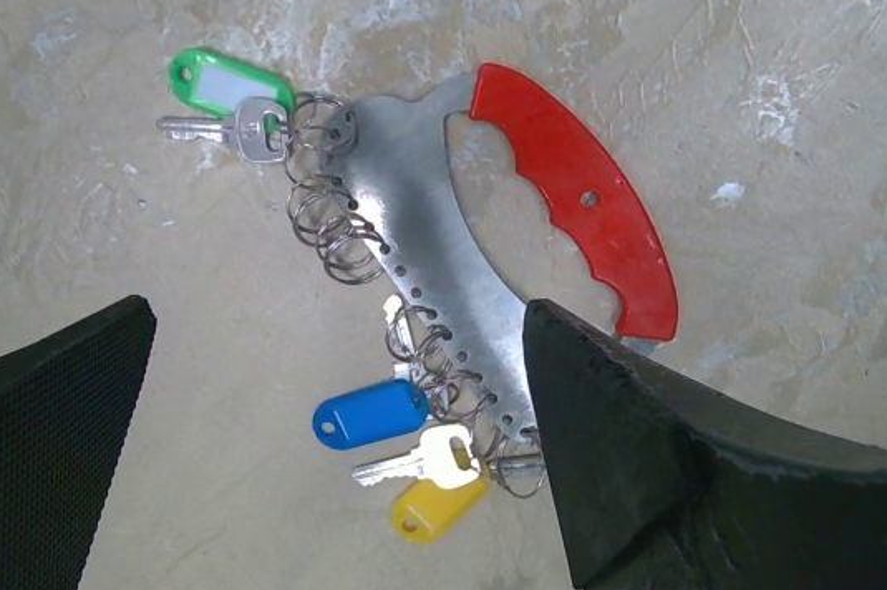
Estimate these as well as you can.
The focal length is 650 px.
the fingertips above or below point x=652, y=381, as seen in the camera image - Above
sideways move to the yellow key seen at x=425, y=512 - Right by 29 millimetres
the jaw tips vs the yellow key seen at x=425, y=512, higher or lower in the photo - Higher
